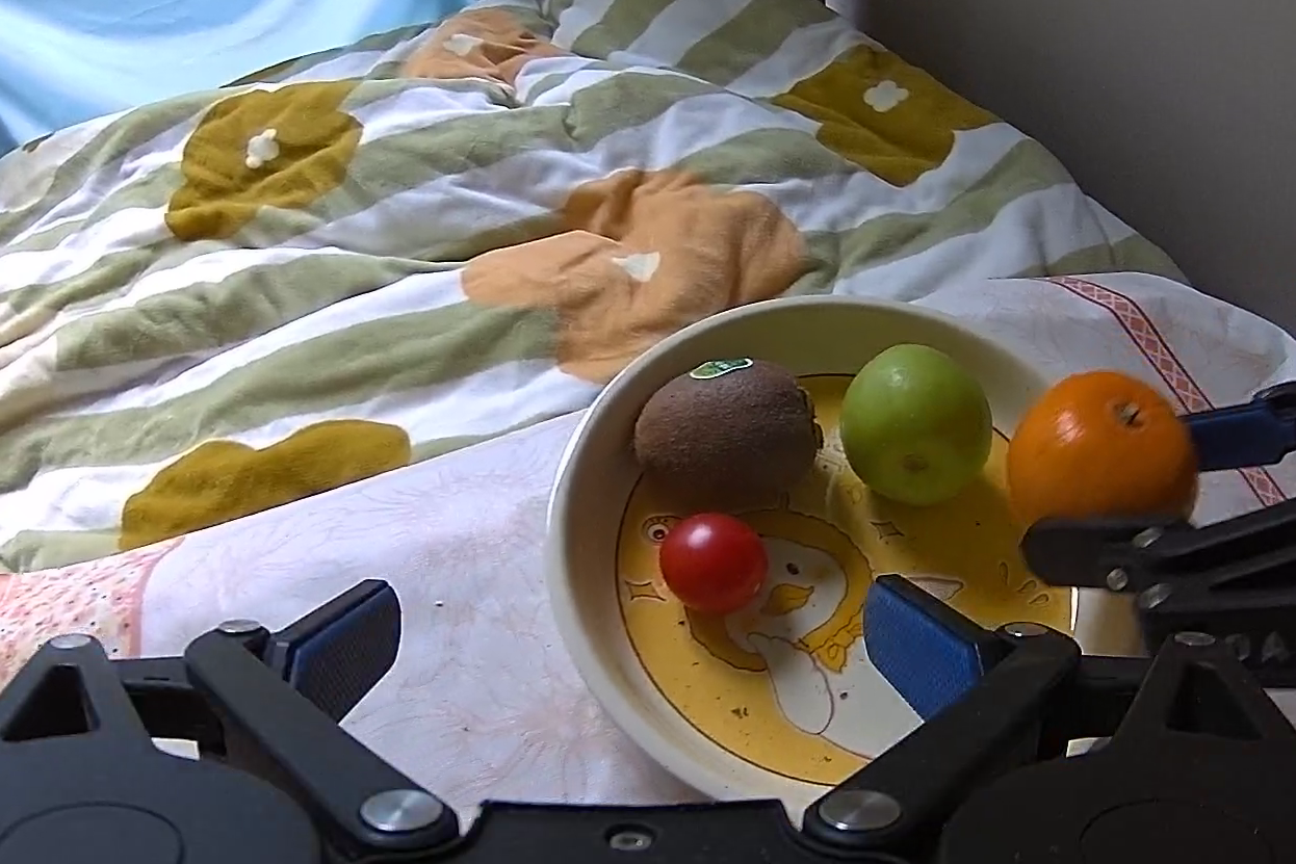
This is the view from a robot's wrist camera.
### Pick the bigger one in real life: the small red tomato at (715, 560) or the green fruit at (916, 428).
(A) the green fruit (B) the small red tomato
A

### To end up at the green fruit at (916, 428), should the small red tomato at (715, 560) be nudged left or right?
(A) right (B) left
A

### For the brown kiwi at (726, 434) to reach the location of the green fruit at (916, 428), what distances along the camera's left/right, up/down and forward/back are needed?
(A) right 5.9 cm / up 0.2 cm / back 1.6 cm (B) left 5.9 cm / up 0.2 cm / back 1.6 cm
A

